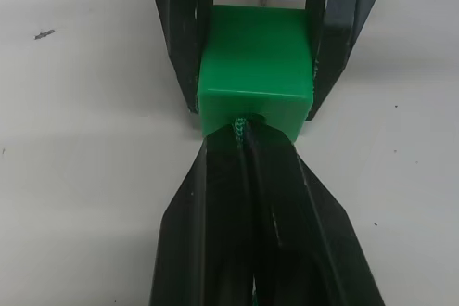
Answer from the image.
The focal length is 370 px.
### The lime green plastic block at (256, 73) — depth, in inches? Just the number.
3.4

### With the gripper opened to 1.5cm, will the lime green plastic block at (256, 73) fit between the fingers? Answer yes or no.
No.

